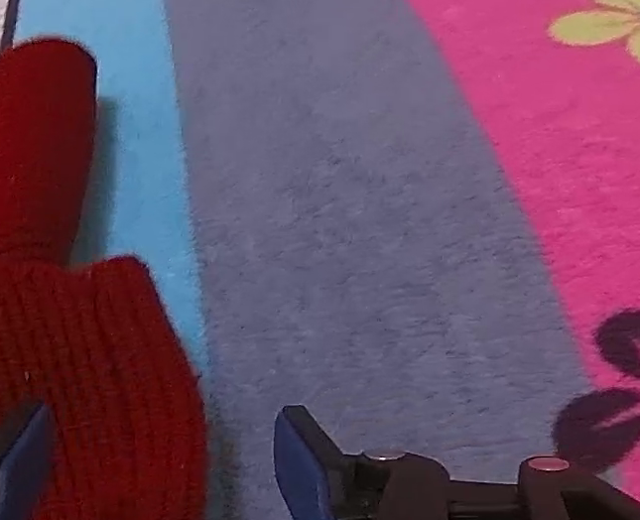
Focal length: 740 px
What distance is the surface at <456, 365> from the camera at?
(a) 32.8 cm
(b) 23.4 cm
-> (b)
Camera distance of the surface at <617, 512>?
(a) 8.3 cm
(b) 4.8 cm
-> (a)
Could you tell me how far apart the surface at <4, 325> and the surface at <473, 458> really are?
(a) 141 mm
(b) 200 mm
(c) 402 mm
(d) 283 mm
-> (a)
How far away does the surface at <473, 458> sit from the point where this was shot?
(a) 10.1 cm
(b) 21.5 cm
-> (b)
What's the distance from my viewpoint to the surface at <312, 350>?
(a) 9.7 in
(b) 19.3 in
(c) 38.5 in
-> (a)
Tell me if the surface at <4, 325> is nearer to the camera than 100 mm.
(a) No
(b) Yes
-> (a)
